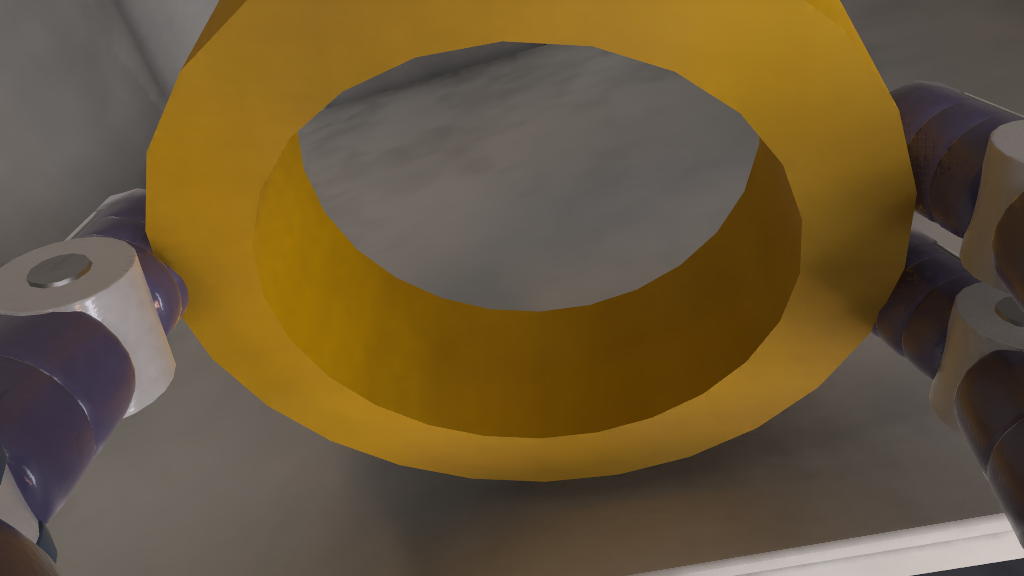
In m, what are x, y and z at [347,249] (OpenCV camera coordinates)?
(-0.030, -0.007, 0.153)

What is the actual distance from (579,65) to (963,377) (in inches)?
12.98

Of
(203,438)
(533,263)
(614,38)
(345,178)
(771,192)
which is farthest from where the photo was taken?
(345,178)

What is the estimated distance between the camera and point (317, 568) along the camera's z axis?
0.540 feet

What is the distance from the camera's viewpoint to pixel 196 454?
0.213 m

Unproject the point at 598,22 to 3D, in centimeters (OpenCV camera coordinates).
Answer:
(0.9, -2.8, 9.0)

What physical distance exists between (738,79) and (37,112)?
1.253ft

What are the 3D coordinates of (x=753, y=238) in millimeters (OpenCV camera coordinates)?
(39, -8, 137)

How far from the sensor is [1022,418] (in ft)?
0.311

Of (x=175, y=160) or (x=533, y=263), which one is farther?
(x=533, y=263)

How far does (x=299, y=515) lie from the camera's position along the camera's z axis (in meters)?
0.180

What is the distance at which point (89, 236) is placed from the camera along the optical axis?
0.115 meters

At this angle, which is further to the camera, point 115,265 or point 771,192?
point 771,192

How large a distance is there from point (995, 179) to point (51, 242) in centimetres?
38.1

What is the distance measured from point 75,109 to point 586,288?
310mm

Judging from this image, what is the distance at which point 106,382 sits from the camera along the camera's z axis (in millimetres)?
99

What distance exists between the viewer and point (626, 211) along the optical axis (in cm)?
25.9

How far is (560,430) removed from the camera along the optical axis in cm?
14.6

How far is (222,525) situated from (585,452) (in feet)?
0.289

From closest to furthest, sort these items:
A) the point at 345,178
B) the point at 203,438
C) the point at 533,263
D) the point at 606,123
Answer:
the point at 203,438, the point at 533,263, the point at 606,123, the point at 345,178

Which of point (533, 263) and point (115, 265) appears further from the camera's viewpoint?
point (533, 263)

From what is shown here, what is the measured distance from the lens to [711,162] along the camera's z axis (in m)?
0.271

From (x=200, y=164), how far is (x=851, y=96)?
0.078m
